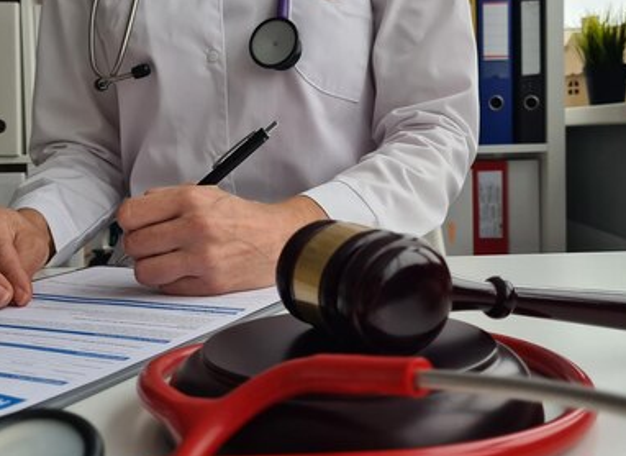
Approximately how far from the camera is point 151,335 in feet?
1.63

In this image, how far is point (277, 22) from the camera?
36.7 inches

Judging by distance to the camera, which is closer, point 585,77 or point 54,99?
point 54,99

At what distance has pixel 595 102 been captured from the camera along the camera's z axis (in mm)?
1878

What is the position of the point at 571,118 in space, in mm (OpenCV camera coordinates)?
(627, -265, 1868)

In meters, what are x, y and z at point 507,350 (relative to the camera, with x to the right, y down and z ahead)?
(0.09, 0.06, 0.36)

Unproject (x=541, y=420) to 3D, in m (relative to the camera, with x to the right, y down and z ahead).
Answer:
(0.09, 0.07, 0.30)

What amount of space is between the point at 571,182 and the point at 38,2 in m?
1.42

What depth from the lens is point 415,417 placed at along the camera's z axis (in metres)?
0.28

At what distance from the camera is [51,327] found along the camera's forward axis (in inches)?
20.6

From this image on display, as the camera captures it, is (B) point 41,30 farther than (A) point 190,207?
Yes

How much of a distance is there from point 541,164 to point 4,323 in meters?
1.55

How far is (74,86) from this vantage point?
3.53ft

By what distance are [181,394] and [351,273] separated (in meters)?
0.09

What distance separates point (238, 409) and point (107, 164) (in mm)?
863

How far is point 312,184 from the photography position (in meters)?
0.98

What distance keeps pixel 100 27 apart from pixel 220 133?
0.24 meters

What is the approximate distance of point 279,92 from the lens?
0.96 meters

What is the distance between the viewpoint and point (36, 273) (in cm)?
83

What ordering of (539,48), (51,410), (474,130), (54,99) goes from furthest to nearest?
(539,48), (54,99), (474,130), (51,410)

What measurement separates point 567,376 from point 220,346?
16 cm

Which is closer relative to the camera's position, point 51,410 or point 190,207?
point 51,410

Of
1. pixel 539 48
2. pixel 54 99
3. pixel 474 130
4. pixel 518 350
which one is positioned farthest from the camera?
pixel 539 48
